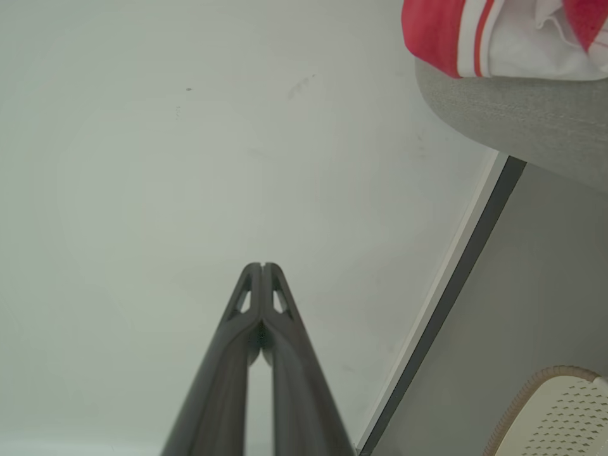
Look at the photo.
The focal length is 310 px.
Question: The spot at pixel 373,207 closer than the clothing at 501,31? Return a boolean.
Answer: False

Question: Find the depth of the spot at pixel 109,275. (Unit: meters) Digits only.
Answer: 0.570

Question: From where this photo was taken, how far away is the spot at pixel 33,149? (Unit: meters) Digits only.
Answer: 0.456

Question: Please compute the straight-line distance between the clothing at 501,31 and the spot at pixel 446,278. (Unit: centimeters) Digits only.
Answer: 57.9

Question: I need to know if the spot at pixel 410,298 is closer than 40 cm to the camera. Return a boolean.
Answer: False

